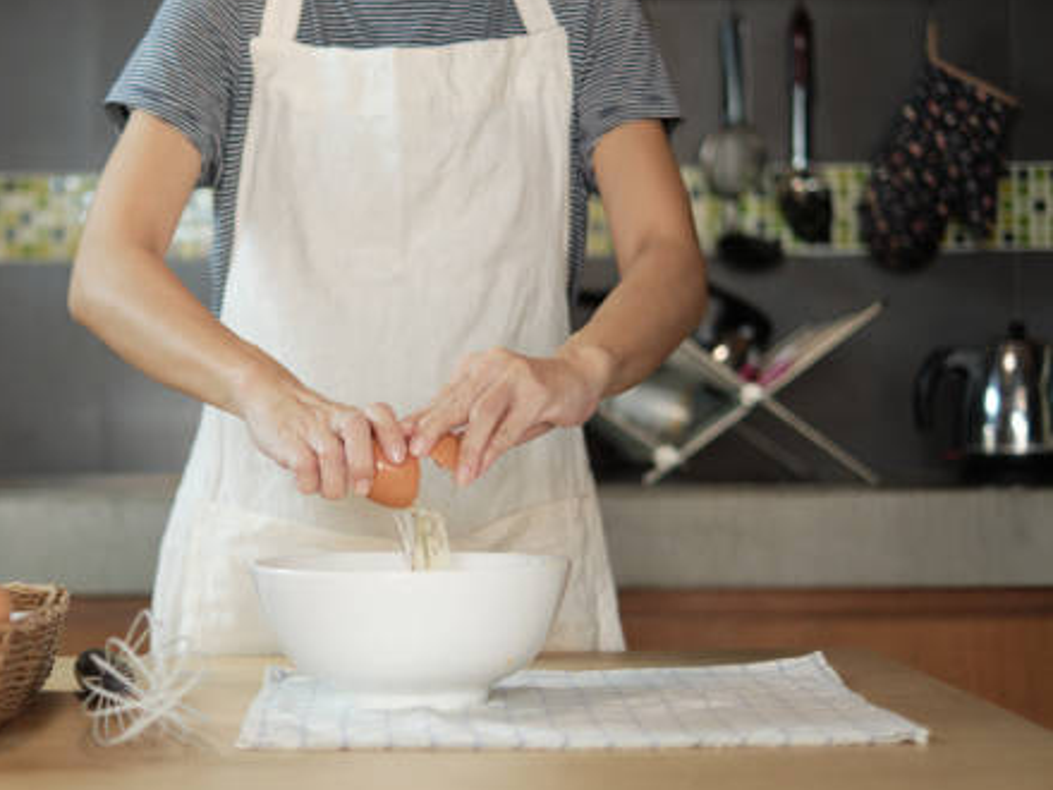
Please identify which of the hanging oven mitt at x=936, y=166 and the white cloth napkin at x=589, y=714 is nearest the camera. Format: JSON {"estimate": "white cloth napkin"}
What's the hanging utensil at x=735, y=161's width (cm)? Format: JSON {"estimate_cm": 8}
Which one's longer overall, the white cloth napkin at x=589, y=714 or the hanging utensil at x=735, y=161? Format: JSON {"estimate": "white cloth napkin"}
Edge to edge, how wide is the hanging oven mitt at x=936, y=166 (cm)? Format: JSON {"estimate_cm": 15}
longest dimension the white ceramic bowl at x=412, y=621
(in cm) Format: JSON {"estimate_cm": 18}
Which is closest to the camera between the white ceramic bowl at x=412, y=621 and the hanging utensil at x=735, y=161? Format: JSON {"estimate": "white ceramic bowl"}
